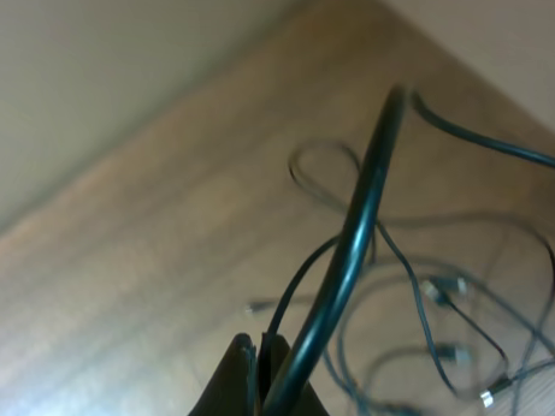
What's the distance to the spot at pixel column 48, row 89 from the camera position? Reply in plain English.
Answer:
Depth: 42.5 cm.
Can you estimate how far the spot at pixel column 527, row 316 is from the spot at pixel column 48, row 89? Reply in plain English.
Answer:
Looks like 56.5 cm.
How far off is the spot at pixel column 16, row 88 from whoever took this picture? Reply in plain English.
Answer:
Roughly 40.1 cm from the viewpoint.
checking depth order, the spot at pixel column 266, row 105 or the spot at pixel column 527, row 316 nearer the camera? Reply in plain English.
Answer:
The spot at pixel column 527, row 316 is closest.
